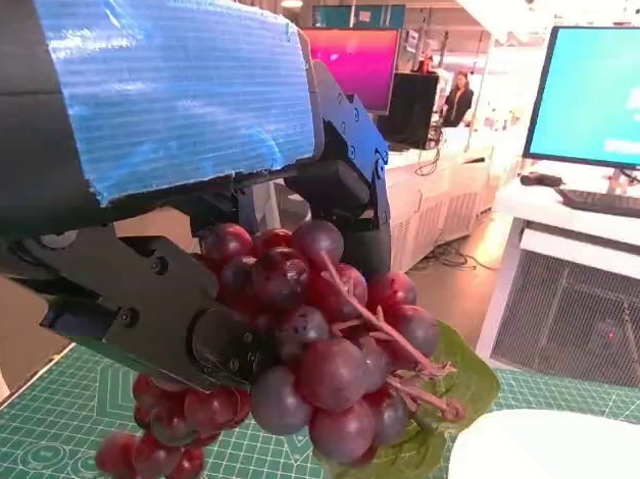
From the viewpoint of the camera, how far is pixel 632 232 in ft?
3.286

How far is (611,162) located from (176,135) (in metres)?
1.389

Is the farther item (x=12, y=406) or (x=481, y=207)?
(x=481, y=207)

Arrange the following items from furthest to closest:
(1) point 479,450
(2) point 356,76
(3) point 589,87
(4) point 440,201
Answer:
1. (4) point 440,201
2. (2) point 356,76
3. (3) point 589,87
4. (1) point 479,450

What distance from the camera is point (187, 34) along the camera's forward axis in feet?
0.204

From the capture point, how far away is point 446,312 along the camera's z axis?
7.292ft

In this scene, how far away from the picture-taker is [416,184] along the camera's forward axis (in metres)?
2.236

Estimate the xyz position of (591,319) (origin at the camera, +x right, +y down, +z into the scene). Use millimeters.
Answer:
(913, 269, 1334)

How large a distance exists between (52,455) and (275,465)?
147 millimetres

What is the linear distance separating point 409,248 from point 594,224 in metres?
1.486

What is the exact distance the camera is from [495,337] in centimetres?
141.7

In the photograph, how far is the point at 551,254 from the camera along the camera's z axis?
1109mm

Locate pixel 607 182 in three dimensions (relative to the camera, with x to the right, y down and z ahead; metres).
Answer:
(0.972, -0.191, 1.341)

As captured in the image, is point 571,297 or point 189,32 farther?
point 571,297

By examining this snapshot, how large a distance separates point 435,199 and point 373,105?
1.062 metres

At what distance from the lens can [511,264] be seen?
129.8cm

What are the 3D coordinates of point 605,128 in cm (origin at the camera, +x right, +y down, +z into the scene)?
(79.8, -30.9, 110.9)

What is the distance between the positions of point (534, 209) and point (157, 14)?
4.049 feet

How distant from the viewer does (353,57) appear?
1720 mm

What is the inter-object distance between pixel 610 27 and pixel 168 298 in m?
1.347

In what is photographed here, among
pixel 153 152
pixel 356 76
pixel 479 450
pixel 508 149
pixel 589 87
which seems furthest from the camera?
pixel 508 149

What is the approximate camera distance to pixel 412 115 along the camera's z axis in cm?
203.9

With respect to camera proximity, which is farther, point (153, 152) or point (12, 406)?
point (12, 406)
